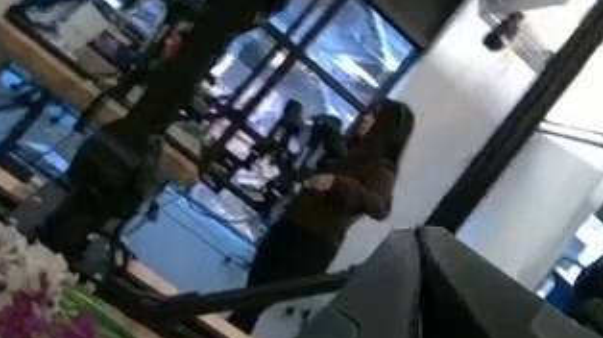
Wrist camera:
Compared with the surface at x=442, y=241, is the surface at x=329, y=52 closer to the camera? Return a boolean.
false
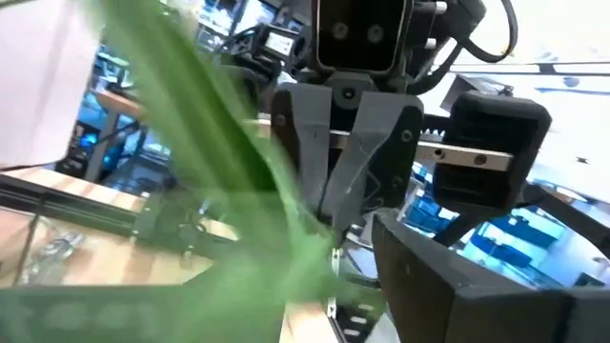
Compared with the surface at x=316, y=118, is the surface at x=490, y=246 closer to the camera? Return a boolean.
false
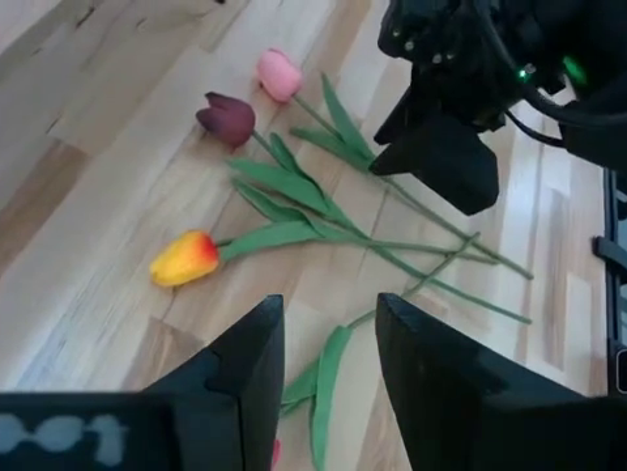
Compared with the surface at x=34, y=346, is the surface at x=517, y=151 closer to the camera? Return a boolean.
false
